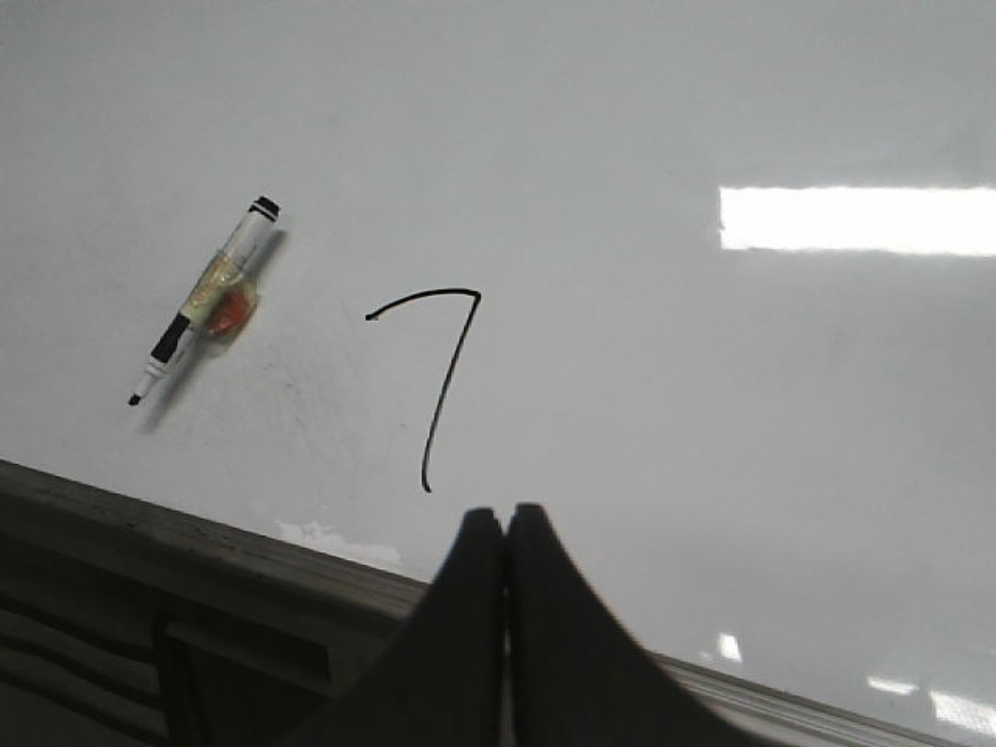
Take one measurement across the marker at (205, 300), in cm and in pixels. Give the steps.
True size: about 13.5 cm
Edge pixels: (137, 404), (271, 202)
Size in the image = sqrt((271 - 137)^2 + (404 - 202)^2) = 242 px
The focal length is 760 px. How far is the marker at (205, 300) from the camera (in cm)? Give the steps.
Depth = focal length * true size / size in the image = 760 * 13.5 / 242 = 42.4 cm
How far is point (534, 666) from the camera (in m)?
0.07
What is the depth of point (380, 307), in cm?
41.0
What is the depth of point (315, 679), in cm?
46.9
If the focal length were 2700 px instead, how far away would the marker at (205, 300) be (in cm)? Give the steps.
Depth = focal length * true size / size in the image = 2700 * 13.5 / 242 = 150.6 cm
